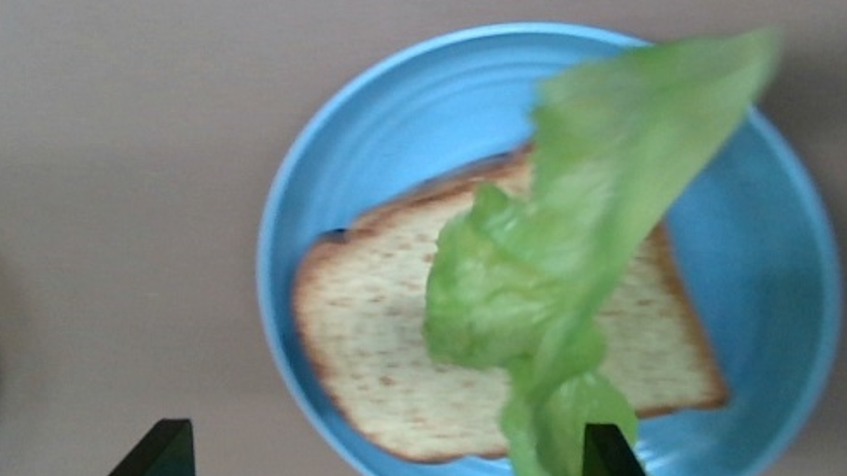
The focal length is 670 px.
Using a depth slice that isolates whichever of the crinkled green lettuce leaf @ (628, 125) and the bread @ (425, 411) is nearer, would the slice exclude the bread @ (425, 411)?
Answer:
yes
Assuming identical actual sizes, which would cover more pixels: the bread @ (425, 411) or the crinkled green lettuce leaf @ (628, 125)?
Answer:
the crinkled green lettuce leaf
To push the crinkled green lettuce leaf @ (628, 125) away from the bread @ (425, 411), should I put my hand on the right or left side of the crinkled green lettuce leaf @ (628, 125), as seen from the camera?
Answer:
left
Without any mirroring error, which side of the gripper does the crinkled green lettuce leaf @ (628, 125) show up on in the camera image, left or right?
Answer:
right
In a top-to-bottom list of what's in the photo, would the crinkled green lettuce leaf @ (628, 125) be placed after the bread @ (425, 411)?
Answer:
no
